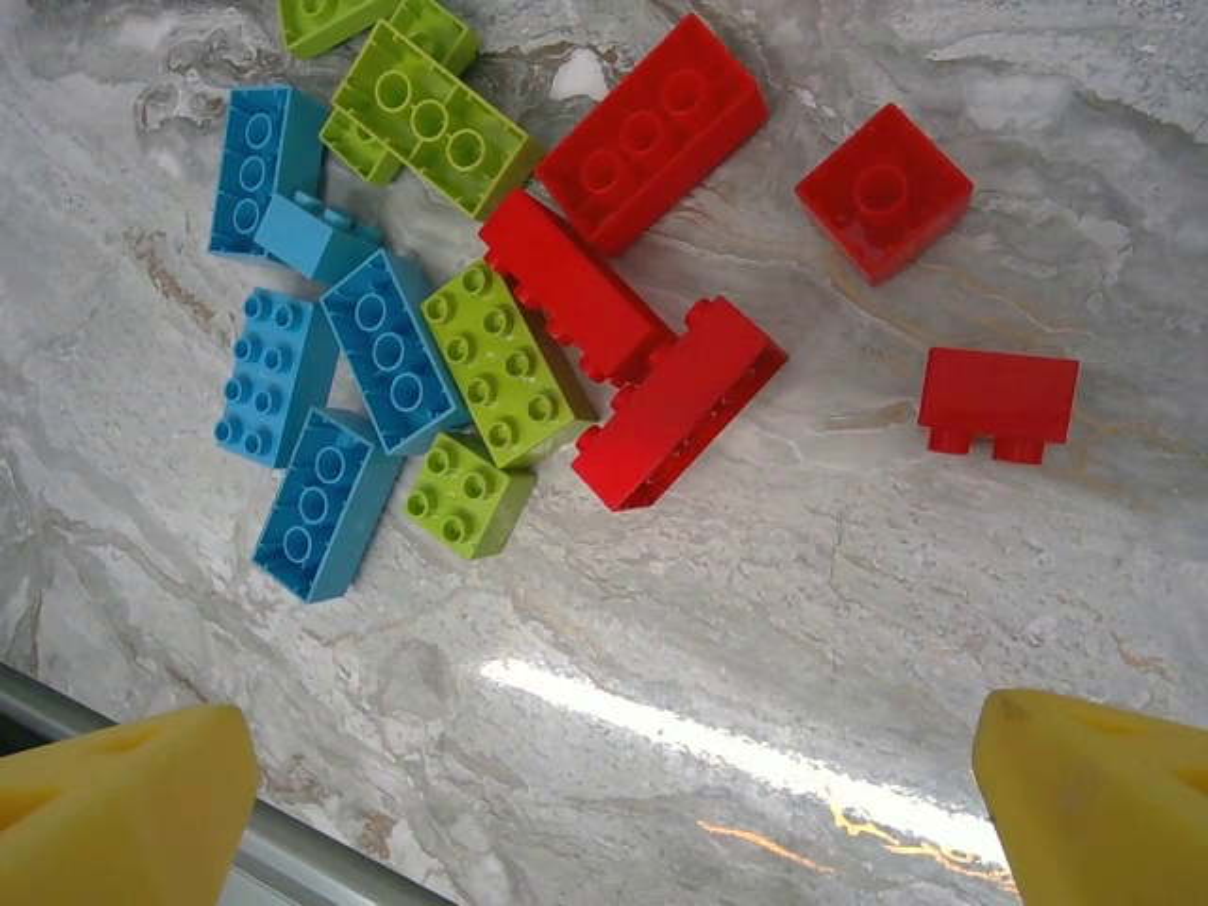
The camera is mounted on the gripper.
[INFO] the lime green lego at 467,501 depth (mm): 240
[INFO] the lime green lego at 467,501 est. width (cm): 4
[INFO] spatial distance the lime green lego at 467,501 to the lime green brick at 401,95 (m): 0.14
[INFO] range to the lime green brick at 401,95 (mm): 249
